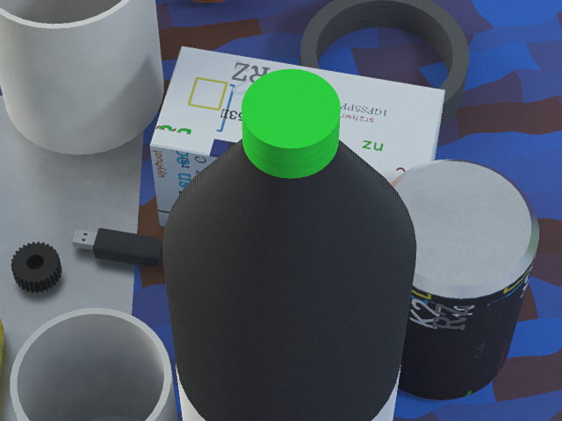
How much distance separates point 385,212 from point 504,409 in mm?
271

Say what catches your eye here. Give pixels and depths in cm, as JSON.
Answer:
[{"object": "gear", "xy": [33, 259], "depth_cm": 77.7}, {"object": "plug", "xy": [120, 246], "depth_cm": 77.6}]

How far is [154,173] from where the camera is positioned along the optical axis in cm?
75.4

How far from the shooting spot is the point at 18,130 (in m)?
0.829

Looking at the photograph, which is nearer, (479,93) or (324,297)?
(324,297)

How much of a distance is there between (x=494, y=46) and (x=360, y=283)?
15.93 inches

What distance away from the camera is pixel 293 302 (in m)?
0.483

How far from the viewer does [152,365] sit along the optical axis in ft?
2.178

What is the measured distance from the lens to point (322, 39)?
84.7cm

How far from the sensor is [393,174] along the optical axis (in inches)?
28.51

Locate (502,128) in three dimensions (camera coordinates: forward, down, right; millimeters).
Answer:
(832, -46, 123)

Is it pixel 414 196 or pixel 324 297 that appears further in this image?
pixel 414 196

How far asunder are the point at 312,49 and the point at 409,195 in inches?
7.12

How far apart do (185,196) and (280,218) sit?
0.185 ft

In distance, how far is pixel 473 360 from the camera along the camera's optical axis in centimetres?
70.5

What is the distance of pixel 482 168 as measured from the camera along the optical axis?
68.3 centimetres

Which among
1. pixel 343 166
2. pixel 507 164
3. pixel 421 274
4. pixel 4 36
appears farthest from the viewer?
pixel 507 164

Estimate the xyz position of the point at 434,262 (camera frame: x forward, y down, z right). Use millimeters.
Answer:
(656, 23, 67)
